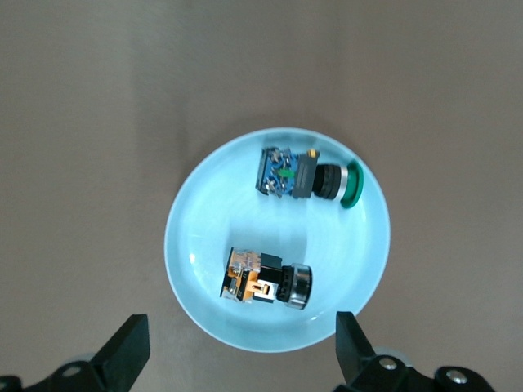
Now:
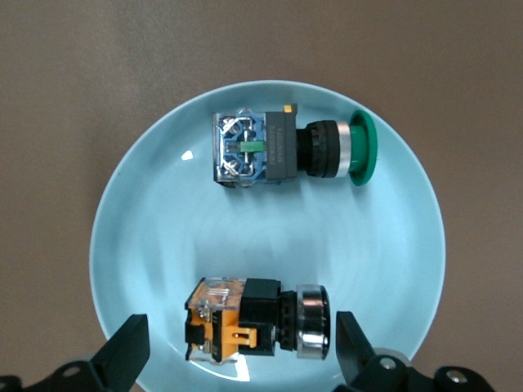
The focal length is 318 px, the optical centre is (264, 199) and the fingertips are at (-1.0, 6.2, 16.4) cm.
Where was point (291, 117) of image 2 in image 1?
[314, 160]
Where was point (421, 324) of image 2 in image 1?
[361, 299]
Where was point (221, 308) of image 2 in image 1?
[249, 269]
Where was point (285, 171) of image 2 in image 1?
[304, 193]
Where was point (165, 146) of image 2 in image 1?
[225, 157]
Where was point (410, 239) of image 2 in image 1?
[367, 246]
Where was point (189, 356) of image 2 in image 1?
[222, 294]
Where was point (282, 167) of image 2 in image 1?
[303, 190]
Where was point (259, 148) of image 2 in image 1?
[291, 175]
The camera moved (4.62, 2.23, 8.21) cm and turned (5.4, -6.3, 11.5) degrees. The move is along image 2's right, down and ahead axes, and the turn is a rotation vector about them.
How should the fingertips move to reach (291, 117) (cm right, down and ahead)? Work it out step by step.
Same point in image 1: (314, 160)
Lens distortion: small
With the camera's turn undone = (314, 160) rotated by (-5.4, 6.3, -11.5) degrees = (344, 177)
Disparity in y = 177 − 117 = 60 px
Pixels from centre = 177 − 199 = -22 px
Depth = (focal length × move down − pixels from centre × move ahead) ÷ disparity = (318 × 2.23 − (-22) × 8.21) ÷ 60 = (709.14 − (-180.62)) ÷ 60 = 889.76 ÷ 60 = 14.8 cm
Right of the camera = (x − centre x) × depth ÷ focal length = (291 − 264) × 14.8 ÷ 318 = 1.3 cm
Down from the camera = (y − centre y) × depth ÷ focal length = (117 − 199) × 14.8 ÷ 318 = -3.8 cm
From the fingertips = (right, down, depth) − fingertips = (1.3, -3.8, 14.8) − (-1.0, 6.2, 16.4) = (2.3, -10.0, -1.6) cm
Between the fingers? no
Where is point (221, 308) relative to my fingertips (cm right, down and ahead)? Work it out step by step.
Same point in image 1: (249, 269)
Lens distortion: small
With the camera's turn undone = (249, 269) rotated by (-5.4, 6.3, -11.5) degrees = (302, 299)
Disparity in x = 302 − 221 = 81 px
Pixels from centre = 302 − 264 = 38 px
Depth = (focal length × move right − pixels from centre × move ahead) ÷ disparity = (318 × 4.62 − 38 × 8.21) ÷ 81 = (1469.16 − 311.98) ÷ 81 = 1157.18 ÷ 81 = 14.3 cm
Right of the camera = (x − centre x) × depth ÷ focal length = (221 − 264) × 14.3 ÷ 318 = -1.9 cm
Down from the camera = (y − centre y) × depth ÷ focal length = (308 − 199) × 14.3 ÷ 318 = 4.9 cm
From the fingertips = (right, down, depth) − fingertips = (-1.9, 4.9, 14.3) − (-1.0, 6.2, 16.4) = (-0.9, -1.3, -2.1) cm
Between the fingers? maybe
